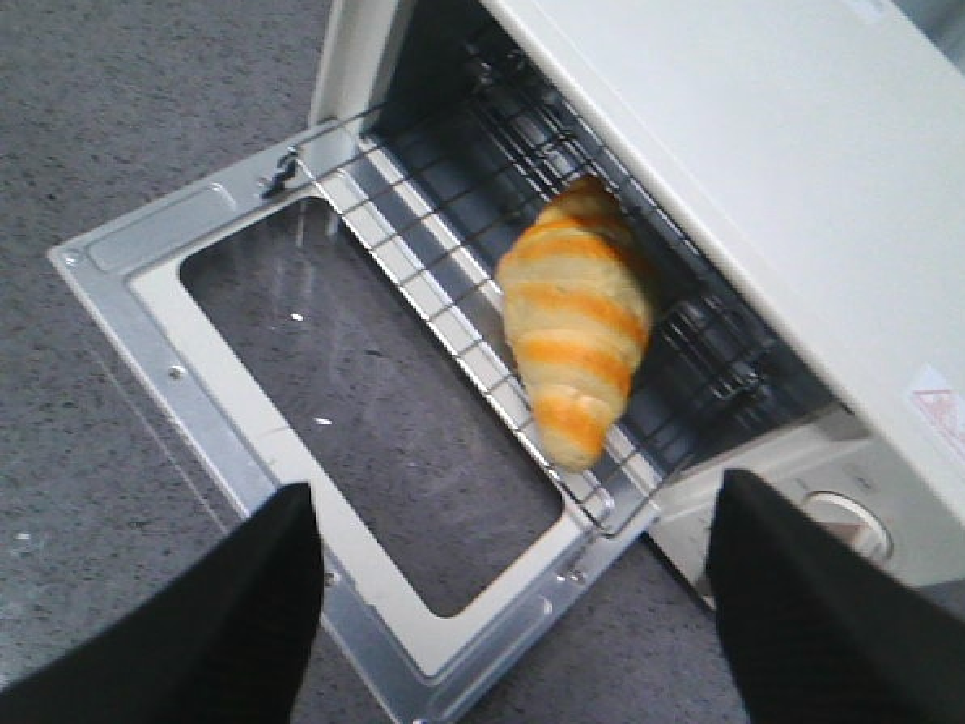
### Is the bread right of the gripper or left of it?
Right.

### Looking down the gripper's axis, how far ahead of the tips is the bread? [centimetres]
23.6 cm.

